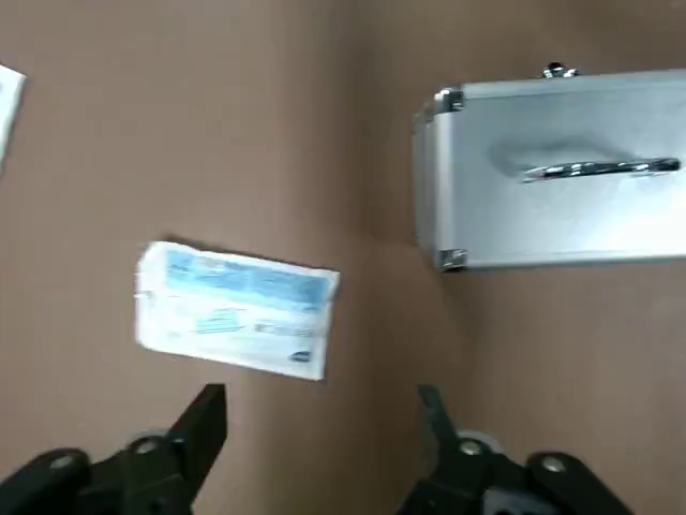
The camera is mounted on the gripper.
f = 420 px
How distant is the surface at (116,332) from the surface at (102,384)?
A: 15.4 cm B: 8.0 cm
B: 8.0 cm
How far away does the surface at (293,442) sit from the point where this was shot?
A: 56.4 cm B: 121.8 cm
A: 56.4 cm
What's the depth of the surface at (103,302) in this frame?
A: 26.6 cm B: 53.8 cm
B: 53.8 cm
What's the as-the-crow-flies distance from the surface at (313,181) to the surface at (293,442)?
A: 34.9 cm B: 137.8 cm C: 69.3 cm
A: 34.9 cm
